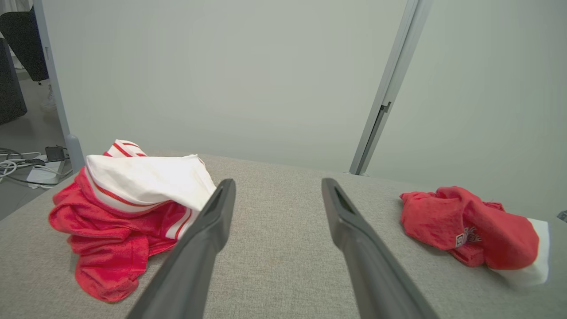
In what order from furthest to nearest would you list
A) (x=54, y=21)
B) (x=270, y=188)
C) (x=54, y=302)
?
(x=54, y=21) → (x=270, y=188) → (x=54, y=302)

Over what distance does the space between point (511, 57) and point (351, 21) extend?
20.40 inches

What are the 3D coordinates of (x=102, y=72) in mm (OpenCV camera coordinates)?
(-501, -232, 590)

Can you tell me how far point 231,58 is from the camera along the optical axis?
1.955 feet

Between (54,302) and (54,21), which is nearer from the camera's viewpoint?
(54,302)

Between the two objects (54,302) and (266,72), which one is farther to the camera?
(266,72)

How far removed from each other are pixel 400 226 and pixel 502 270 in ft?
0.426

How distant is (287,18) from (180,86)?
1.140ft

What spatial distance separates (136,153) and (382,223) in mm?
327

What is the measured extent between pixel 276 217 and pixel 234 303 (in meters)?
0.117

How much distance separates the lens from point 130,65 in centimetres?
58.7

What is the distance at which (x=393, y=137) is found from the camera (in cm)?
73.1

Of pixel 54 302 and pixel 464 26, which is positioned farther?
pixel 464 26

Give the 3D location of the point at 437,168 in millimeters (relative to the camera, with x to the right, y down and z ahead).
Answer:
(566, 45, 784)

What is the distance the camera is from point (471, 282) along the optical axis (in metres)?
0.243

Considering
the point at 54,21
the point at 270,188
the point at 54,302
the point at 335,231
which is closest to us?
the point at 335,231

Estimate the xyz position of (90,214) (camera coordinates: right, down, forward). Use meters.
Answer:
(-0.158, 0.048, 0.175)

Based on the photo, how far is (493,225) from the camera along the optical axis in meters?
0.234

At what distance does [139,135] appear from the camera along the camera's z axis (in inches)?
26.61

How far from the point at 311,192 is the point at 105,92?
660 mm

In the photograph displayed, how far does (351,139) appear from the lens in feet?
2.371

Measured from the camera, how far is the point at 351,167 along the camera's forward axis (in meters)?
0.770

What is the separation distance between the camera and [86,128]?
2.164 ft
